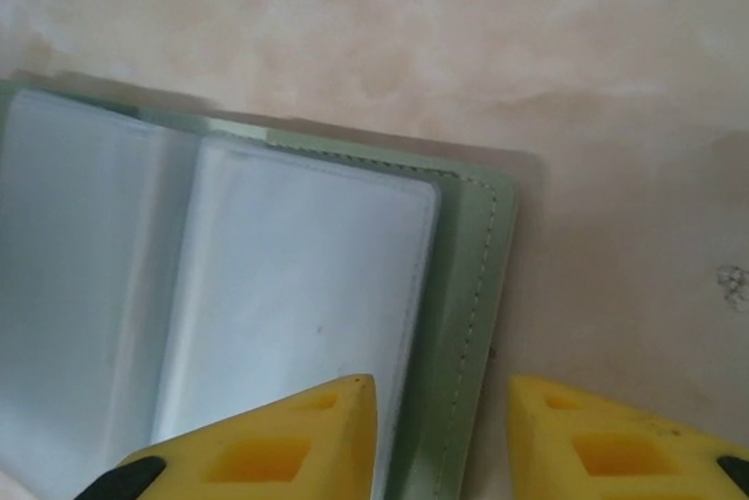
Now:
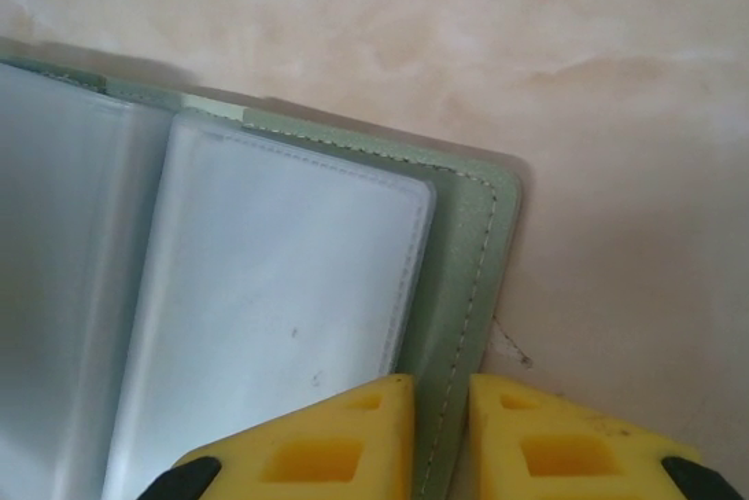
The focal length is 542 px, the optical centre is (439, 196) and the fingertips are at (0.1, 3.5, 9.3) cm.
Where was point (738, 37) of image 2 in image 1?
[665, 76]
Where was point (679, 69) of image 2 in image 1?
[617, 101]
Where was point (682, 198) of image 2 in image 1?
[622, 210]
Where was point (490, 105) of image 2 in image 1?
[461, 129]
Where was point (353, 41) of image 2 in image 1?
[342, 72]
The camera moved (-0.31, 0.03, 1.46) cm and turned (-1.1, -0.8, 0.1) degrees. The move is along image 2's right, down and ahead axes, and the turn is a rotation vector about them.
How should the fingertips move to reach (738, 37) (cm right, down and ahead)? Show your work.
Match in image 1: (665, 76)
Lens distortion: small
With the camera's turn undone = (665, 76) rotated by (1.1, 0.8, -0.1) degrees = (675, 64)
Disparity in x = 675 - 738 = -63 px
Pixels from centre = 675 - 439 = 236 px
Depth = (focal length · move right - pixels from centre · move ahead) / disparity = (542 · (-0.31) - 236 · 1.46) / (-63) = (-168.02 - 344.56) / (-63) = -512.58 / (-63) = 8.1 cm
Right of the camera = (x - centre x) · depth / focal length = (738 - 439) · 8.1 / 542 = 4.5 cm
Down from the camera = (y - centre y) · depth / focal length = (37 - 196) · 8.1 / 542 = -2.4 cm
From the fingertips = (right, down, depth) - fingertips = (4.5, -2.4, 8.1) - (0.1, 3.5, 9.3) = (4.4, -5.9, -1.2) cm
Between the fingers? no
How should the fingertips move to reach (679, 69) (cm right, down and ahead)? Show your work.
Match in image 1: (617, 101)
Lens distortion: small
With the camera's turn undone = (617, 101) rotated by (1.1, 0.8, -0.1) degrees = (626, 89)
Disparity in x = 626 - 679 = -53 px
Pixels from centre = 626 - 439 = 187 px
Depth = (focal length · move right - pixels from centre · move ahead) / disparity = (542 · (-0.31) - 187 · 1.46) / (-53) = (-168.02 - 273.02) / (-53) = -441.04 / (-53) = 8.3 cm
Right of the camera = (x - centre x) · depth / focal length = (679 - 439) · 8.3 / 542 = 3.7 cm
Down from the camera = (y - centre y) · depth / focal length = (69 - 196) · 8.3 / 542 = -1.9 cm
From the fingertips = (right, down, depth) - fingertips = (3.7, -1.9, 8.3) - (0.1, 3.5, 9.3) = (3.6, -5.4, -1.0) cm
Between the fingers? no
